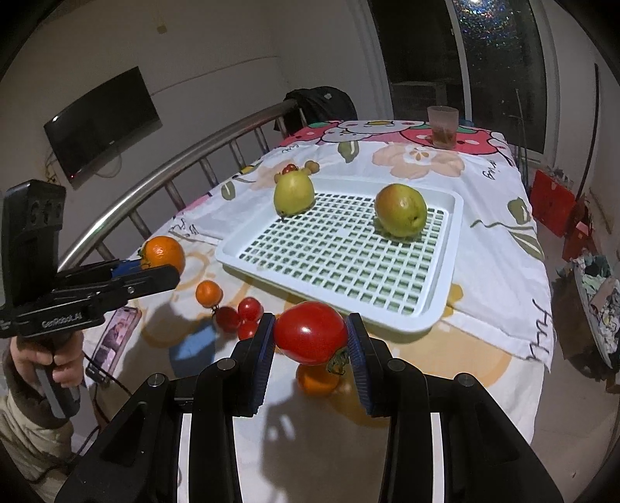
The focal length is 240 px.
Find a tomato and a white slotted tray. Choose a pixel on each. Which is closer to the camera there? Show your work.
Tomato: at (309, 332), depth ≈ 9.8 cm
White slotted tray: at (328, 254), depth ≈ 31.6 cm
Depths: 9.8 < 31.6
Closer to the camera: tomato
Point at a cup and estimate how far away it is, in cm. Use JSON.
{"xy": [442, 117], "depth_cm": 45.1}
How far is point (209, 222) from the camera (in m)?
0.475
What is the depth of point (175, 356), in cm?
25.8
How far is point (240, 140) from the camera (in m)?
1.776
